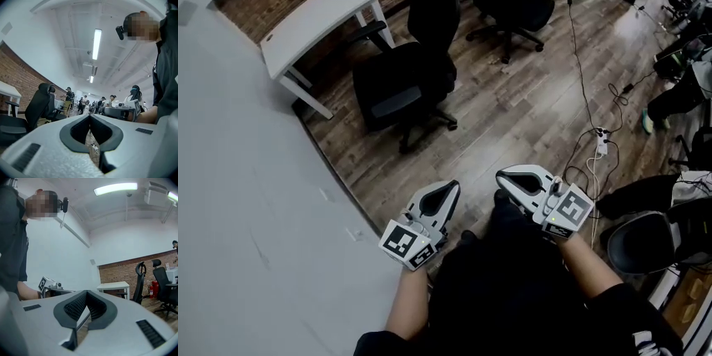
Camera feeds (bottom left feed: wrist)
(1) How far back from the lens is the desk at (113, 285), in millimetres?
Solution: About 1327 mm
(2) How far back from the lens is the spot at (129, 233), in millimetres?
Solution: About 1524 mm
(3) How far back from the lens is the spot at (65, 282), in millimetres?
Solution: About 825 mm
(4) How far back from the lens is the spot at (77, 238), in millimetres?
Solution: About 1345 mm
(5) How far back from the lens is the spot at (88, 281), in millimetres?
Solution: About 1523 mm
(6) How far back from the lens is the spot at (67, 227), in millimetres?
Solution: About 975 mm
